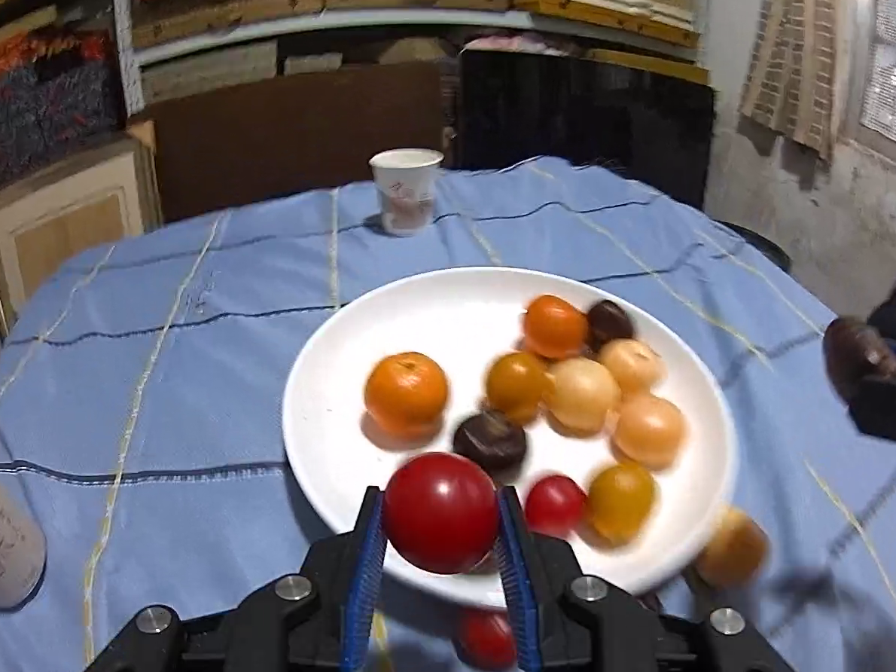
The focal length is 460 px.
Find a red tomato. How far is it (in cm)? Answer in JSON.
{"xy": [438, 501], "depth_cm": 10.4}
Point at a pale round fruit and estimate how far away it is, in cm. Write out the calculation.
Pixel: (580, 392)
Endpoints: (561, 425), (597, 362)
Size in pixels = sqrt((597 - 561)**2 + (425 - 362)**2) = 73 px
True size ~ 4.2 cm
Distance from the camera = focal length * true size / size in pixels = 460 * 4.2 / 73 = 26.5 cm
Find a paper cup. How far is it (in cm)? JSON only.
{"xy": [405, 174], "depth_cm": 42.9}
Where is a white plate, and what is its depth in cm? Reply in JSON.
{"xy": [459, 317], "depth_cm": 33.7}
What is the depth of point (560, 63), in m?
1.072
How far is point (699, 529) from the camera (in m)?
0.181
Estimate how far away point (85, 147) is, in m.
0.901
